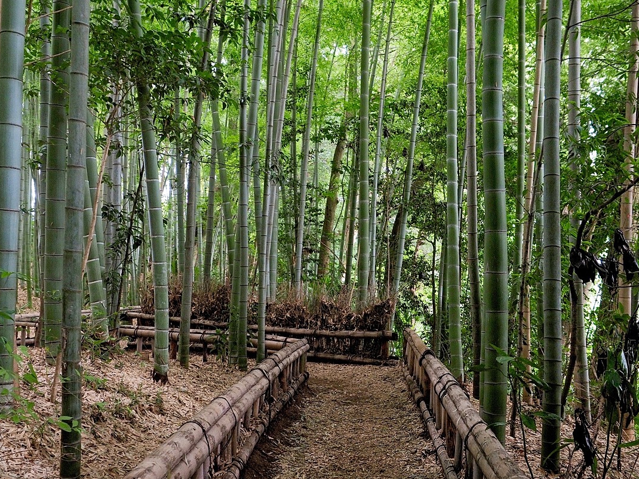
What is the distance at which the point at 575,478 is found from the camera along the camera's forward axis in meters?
2.75

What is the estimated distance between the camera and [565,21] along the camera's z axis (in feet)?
13.6

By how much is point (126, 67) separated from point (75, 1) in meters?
1.18

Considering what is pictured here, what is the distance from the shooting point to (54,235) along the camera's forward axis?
258cm

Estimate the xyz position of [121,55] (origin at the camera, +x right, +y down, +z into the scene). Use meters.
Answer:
(-1.09, -1.01, 3.19)

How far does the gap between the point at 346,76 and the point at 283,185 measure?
3.82m

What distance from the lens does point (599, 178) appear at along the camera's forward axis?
10.0 ft

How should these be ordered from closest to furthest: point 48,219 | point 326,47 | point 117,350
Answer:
point 48,219
point 117,350
point 326,47

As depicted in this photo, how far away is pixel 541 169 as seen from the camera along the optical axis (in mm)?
3928

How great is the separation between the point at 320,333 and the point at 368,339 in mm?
599

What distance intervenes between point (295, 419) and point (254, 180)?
2.25m

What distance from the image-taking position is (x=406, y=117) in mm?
9177

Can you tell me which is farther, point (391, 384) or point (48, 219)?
point (391, 384)

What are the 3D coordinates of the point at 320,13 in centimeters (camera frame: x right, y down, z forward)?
(0, -279, 728)

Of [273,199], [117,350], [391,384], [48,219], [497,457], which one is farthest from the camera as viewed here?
[273,199]

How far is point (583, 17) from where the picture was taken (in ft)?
19.2

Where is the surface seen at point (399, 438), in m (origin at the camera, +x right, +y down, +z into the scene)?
(0.57, 1.43, 4.08)

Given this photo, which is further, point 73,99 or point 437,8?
point 437,8

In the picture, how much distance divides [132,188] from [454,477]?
7.70 metres

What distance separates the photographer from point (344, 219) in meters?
10.6

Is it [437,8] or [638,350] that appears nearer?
[638,350]

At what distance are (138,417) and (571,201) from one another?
8.45ft

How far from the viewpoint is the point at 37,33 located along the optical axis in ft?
9.76
